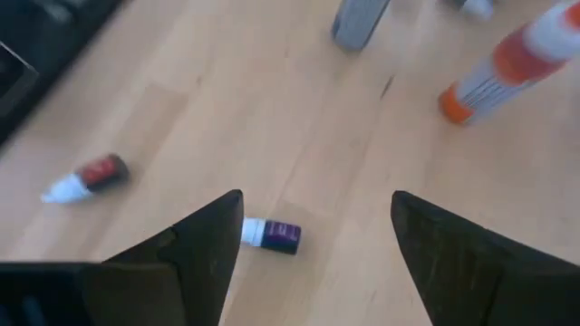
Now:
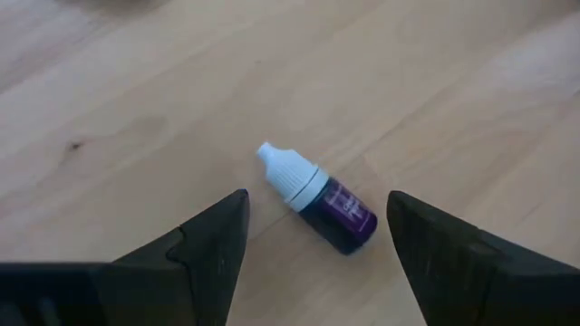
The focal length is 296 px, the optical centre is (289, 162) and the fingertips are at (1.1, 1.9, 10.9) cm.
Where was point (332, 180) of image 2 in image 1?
[268, 221]
